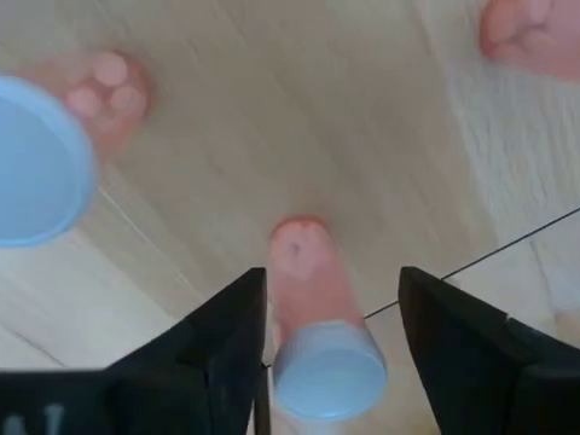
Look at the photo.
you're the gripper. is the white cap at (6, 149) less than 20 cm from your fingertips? Yes.
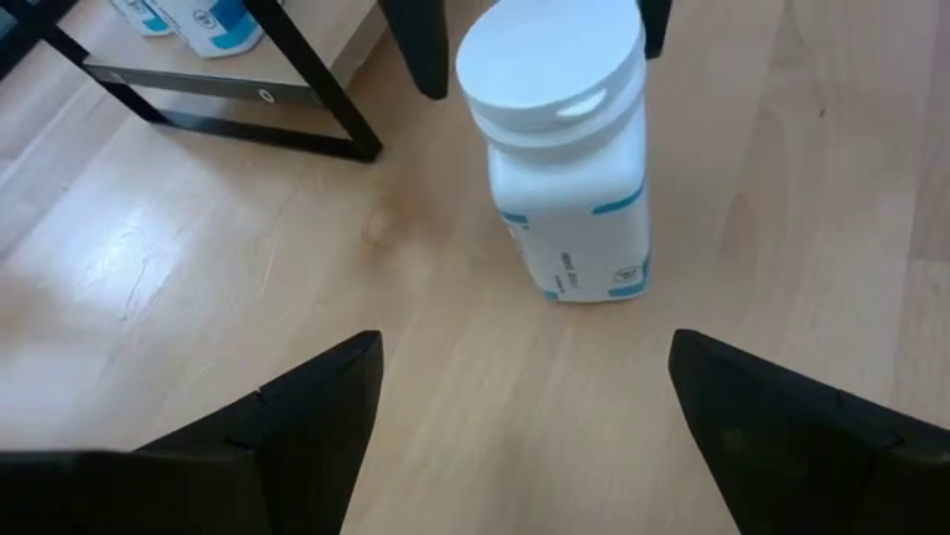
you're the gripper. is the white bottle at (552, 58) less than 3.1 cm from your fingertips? No.
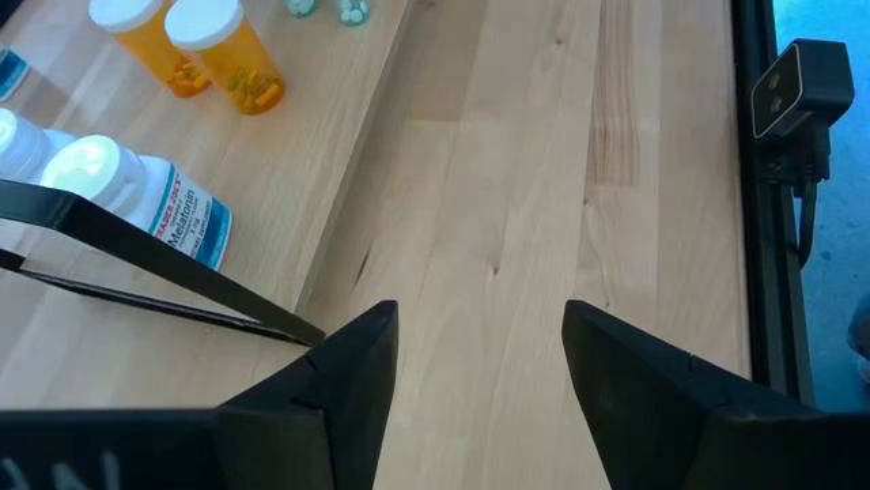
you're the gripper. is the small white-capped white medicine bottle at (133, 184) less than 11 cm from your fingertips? No.
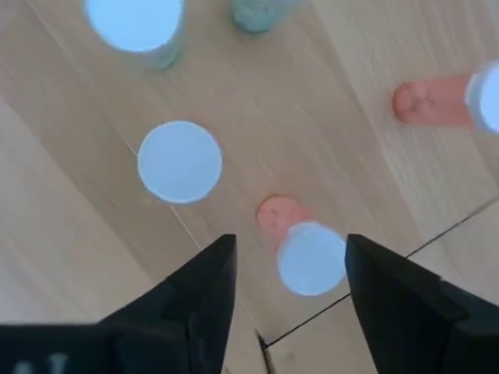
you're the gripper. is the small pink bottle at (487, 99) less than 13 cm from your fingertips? Yes.
